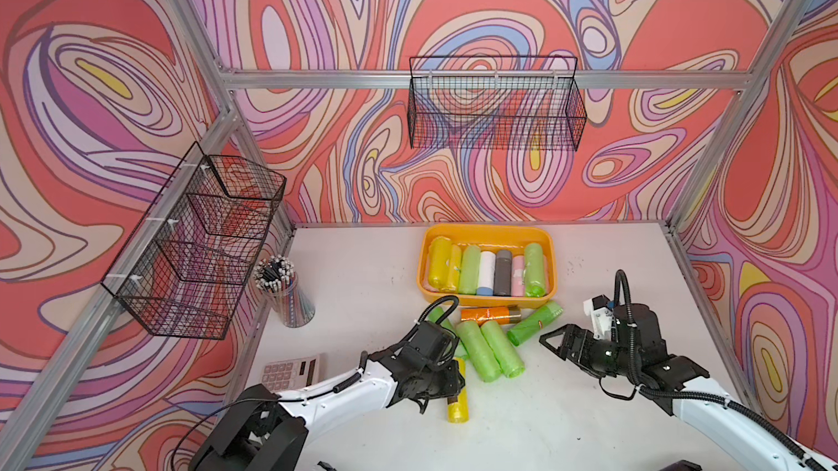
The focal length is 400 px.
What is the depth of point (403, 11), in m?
0.831
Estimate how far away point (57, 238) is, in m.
0.554
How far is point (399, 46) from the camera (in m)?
0.879
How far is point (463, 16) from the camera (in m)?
0.837
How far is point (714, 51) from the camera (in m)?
0.894
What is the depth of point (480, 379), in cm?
90.1
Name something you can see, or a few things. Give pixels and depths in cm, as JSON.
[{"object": "white blue trash bag roll", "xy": [486, 284], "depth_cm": 102.9}, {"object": "grey trash bag roll", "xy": [503, 260], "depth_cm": 108.9}, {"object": "pink trash bag roll", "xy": [517, 262], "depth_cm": 107.2}, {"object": "cup of pens", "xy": [277, 280], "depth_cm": 87.1}]
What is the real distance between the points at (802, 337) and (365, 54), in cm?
107.4
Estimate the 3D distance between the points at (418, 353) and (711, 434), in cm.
43.7
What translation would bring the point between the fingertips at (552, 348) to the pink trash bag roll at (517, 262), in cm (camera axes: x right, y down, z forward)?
-3.9, -17.7, 24.4
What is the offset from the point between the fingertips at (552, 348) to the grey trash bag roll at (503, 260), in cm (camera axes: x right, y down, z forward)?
-7.4, -18.0, 26.1
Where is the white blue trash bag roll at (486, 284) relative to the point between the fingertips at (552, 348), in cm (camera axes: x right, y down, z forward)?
-12.3, -11.9, 20.1
